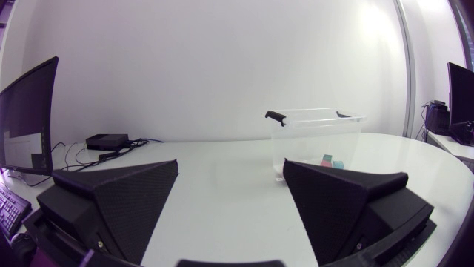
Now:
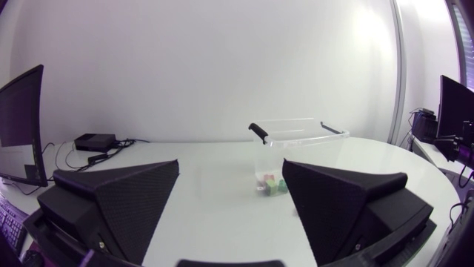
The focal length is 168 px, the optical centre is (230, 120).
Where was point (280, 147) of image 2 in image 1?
[299, 128]
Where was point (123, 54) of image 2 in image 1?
[136, 54]
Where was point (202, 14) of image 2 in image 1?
[213, 14]
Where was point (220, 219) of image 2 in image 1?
[237, 209]
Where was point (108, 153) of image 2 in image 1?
[120, 152]
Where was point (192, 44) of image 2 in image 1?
[204, 43]
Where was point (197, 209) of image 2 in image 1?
[211, 200]
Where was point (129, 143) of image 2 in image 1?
[142, 143]
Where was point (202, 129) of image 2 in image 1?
[216, 127]
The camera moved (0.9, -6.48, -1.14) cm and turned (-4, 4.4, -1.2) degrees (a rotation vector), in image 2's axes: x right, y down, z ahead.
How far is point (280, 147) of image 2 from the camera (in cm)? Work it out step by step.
Same point in image 1: (299, 128)
Lens distortion: small
Without the rotation = (299, 128) rotated by (4, -4.4, 1.2) degrees = (284, 117)
Parallax in y = 117 - 147 = -30 px
Pixels from centre = 117 - 120 = -3 px
Depth = (focal length * move down - pixels from centre * move ahead) / parallax = (168 * (-6.48) - (-3) * (-1.14)) / (-30) = (-1088.64 - 3.42) / (-30) = -1092.06 / (-30) = 36.4 cm
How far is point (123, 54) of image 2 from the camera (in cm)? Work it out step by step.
Same point in image 1: (136, 54)
Lens distortion: too large to triangulate
Depth by eye ~ 65.6 cm
